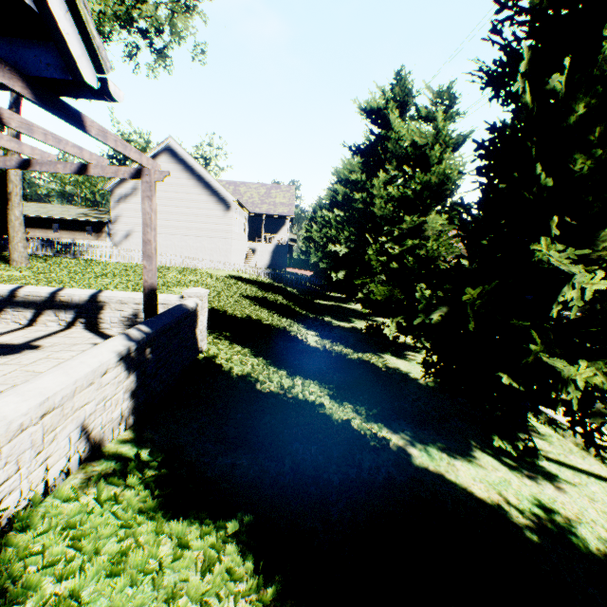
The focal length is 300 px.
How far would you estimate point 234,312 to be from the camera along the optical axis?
41.0 feet

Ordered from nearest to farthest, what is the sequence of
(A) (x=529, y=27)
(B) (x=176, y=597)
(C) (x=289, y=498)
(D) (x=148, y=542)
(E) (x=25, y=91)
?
1. (B) (x=176, y=597)
2. (D) (x=148, y=542)
3. (E) (x=25, y=91)
4. (C) (x=289, y=498)
5. (A) (x=529, y=27)

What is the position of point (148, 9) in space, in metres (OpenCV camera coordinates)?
(-7.65, -14.52, 14.97)

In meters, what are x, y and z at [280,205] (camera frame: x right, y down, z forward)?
(-2.86, -12.07, 37.31)

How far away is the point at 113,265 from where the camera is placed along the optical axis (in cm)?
2125

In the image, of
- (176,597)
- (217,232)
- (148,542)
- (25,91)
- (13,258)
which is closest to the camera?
(176,597)

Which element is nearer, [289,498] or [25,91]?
[25,91]

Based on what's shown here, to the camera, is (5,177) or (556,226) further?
(5,177)

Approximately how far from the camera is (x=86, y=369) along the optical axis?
281cm

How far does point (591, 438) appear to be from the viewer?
190 inches

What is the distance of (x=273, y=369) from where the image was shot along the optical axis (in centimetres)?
730

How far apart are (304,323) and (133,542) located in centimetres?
1190

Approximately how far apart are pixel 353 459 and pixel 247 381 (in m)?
2.71

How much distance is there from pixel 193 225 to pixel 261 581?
1081 inches

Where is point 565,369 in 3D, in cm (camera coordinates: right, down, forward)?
(369, 93, 427)

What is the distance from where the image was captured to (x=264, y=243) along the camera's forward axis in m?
36.8

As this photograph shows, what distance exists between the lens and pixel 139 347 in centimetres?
384

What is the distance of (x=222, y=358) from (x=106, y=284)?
970 centimetres

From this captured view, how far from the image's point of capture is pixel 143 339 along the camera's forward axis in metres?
3.87

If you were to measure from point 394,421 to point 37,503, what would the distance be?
17.5ft

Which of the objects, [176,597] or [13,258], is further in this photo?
[13,258]

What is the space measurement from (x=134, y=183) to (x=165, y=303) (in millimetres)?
24269

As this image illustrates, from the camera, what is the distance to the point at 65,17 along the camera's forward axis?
2230 mm
